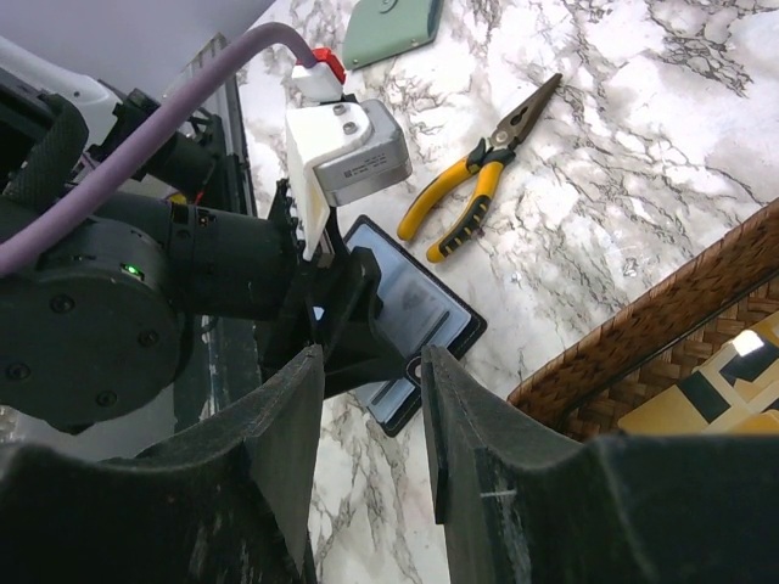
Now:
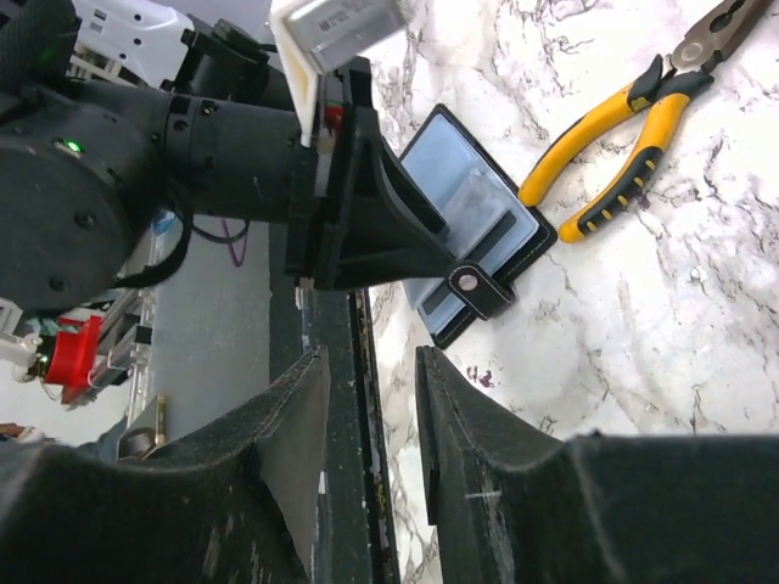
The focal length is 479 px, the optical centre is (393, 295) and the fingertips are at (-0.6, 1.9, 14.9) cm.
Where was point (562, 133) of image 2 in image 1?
[425, 188]
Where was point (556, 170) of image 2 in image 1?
[423, 214]
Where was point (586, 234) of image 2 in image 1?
[445, 255]
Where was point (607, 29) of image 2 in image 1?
[451, 120]
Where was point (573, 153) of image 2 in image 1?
[434, 202]
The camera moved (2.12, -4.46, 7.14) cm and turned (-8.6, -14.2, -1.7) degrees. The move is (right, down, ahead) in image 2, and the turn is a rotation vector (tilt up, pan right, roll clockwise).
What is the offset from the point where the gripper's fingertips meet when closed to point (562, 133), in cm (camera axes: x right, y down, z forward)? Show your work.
Match in image 1: (425, 188)
Lens distortion: small
Without the rotation = (425, 188) rotated by (8.6, 14.2, 1.7) degrees = (558, 104)
Shift in y = 104 - 133 = -29 px
Pixels from centre = 104 - 295 = -191 px
Depth = (focal length * move down - pixels from centre * move ahead) / shift = (479 * (-4.46) - (-191) * 7.14) / (-29) = (-2136.34 - (-1363.74)) / (-29) = -772.6 / (-29) = 26.6 cm
Right of the camera = (x - centre x) * depth / focal length = (562 - 393) * 26.6 / 479 = 9.4 cm
Down from the camera = (y - centre y) * depth / focal length = (133 - 295) * 26.6 / 479 = -9.0 cm
Offset = (right, down, depth) - fingertips = (9.4, -9.0, 26.6) - (-0.6, 1.9, 14.9) = (10.0, -10.9, 11.7) cm
Is that point where the fingertips would close? no
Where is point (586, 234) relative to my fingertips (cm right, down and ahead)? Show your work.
Match in image 1: (445, 255)
Lens distortion: small
Without the rotation = (445, 255) rotated by (8.6, 14.2, 1.7) degrees = (577, 179)
Shift in y = 179 - 234 = -55 px
Pixels from centre = 179 - 295 = -116 px
Depth = (focal length * move down - pixels from centre * move ahead) / shift = (479 * (-4.46) - (-116) * 7.14) / (-55) = (-2136.34 - (-828.24)) / (-55) = -1308.1 / (-55) = 23.8 cm
Right of the camera = (x - centre x) * depth / focal length = (586 - 393) * 23.8 / 479 = 9.6 cm
Down from the camera = (y - centre y) * depth / focal length = (234 - 295) * 23.8 / 479 = -3.0 cm
Offset = (right, down, depth) - fingertips = (9.6, -3.0, 23.8) - (-0.6, 1.9, 14.9) = (10.2, -4.9, 8.9) cm
Is that point where the fingertips would close? no
